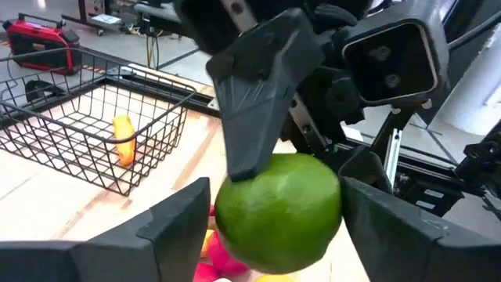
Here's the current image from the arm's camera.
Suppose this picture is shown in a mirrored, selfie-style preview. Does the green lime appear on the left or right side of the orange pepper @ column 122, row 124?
Left
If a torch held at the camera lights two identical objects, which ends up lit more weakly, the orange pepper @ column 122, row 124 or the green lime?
The orange pepper
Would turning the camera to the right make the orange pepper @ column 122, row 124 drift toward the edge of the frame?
Yes
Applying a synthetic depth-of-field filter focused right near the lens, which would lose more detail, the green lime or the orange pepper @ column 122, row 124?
The orange pepper
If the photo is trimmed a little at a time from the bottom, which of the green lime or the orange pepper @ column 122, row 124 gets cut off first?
The green lime
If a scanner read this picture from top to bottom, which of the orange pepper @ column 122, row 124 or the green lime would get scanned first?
The orange pepper
